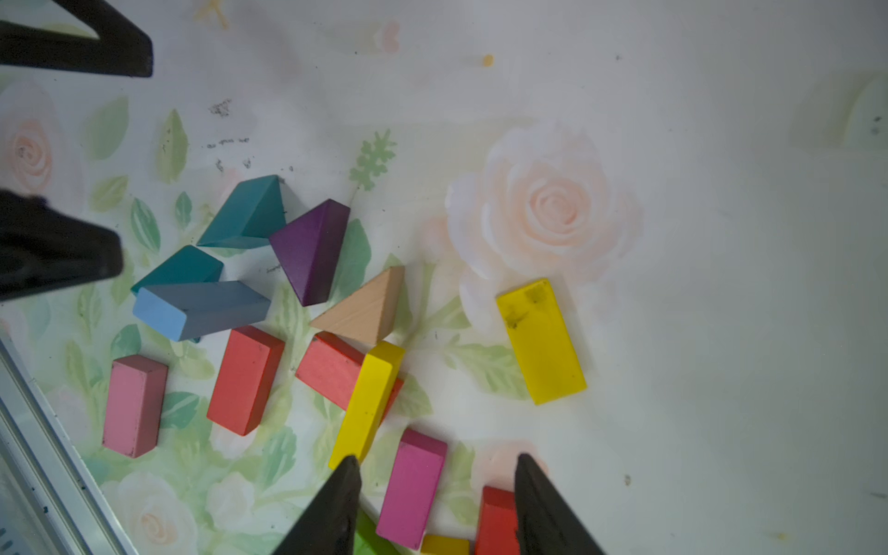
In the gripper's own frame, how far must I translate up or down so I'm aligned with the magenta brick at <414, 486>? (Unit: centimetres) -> 9.3 cm down
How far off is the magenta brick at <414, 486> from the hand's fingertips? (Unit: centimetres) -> approximately 10.9 cm
